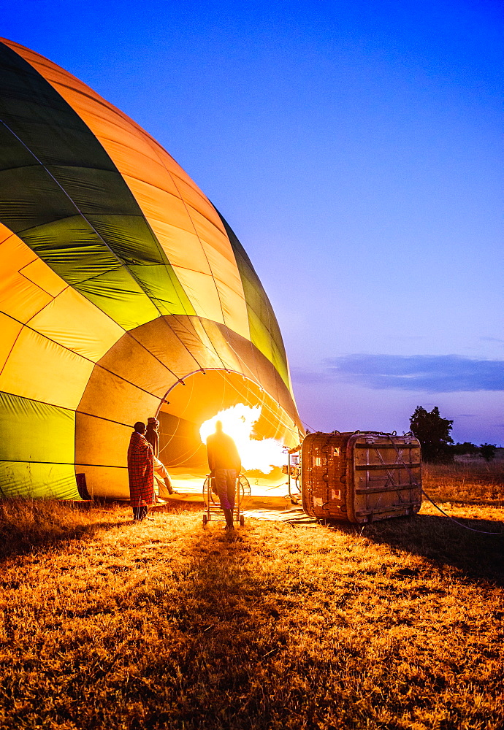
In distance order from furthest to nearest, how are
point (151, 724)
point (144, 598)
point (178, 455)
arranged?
point (178, 455), point (144, 598), point (151, 724)

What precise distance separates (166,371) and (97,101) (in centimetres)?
595

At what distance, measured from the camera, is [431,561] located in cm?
491

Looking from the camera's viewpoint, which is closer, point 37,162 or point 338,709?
point 338,709

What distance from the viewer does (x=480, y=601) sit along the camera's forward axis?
3.85 m

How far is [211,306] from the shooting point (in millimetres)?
9211

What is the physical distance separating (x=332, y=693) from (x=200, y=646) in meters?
0.86

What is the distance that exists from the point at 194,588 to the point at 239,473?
284cm

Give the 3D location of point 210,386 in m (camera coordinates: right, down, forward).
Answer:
(-1.10, 0.56, 13.37)

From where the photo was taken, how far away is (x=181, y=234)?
9.18 metres

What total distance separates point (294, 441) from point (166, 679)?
25.4 feet

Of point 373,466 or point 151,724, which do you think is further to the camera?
point 373,466

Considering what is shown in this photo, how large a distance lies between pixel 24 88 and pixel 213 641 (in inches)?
351

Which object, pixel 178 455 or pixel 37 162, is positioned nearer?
pixel 37 162

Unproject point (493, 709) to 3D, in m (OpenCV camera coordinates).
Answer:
(1.17, 1.67, 2.48)

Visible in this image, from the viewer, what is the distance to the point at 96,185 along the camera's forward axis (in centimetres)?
822

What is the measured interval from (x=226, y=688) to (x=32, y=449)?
211 inches

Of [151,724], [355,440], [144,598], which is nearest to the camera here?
[151,724]

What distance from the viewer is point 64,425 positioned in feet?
24.1

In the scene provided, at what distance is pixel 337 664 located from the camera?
2881 mm

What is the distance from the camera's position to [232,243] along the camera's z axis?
37.0 feet

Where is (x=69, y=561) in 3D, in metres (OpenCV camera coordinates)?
(-1.70, 1.83, 4.78)

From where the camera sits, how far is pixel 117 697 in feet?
8.39
